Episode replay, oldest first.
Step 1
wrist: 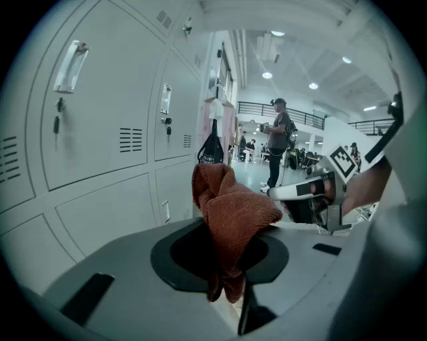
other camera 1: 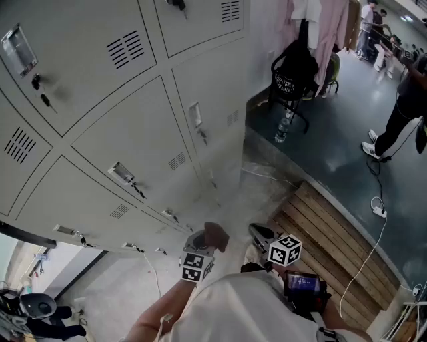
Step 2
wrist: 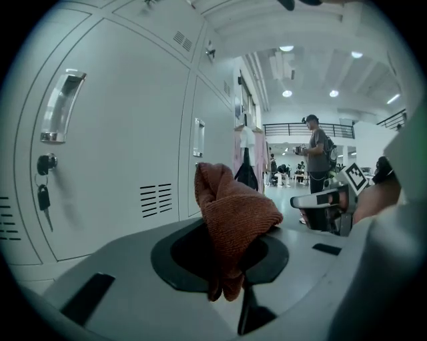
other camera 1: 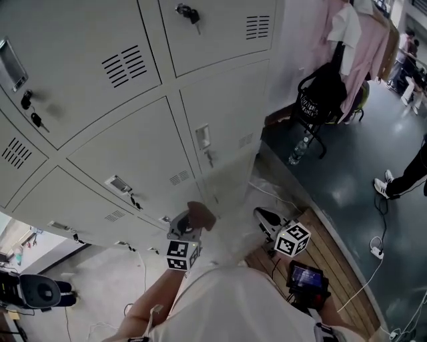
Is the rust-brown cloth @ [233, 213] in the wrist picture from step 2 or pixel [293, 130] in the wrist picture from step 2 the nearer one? The rust-brown cloth @ [233, 213] in the wrist picture from step 2 is closer to the camera.
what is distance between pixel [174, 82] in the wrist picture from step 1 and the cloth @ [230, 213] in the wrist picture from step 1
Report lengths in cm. About 46.5 cm apart.
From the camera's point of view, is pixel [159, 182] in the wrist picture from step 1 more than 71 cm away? Nope.
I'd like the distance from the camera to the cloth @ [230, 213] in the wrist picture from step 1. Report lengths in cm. 7.7 cm from the camera.
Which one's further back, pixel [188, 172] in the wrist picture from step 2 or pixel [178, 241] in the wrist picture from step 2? pixel [188, 172] in the wrist picture from step 2
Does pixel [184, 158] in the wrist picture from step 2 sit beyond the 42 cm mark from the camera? Nope.
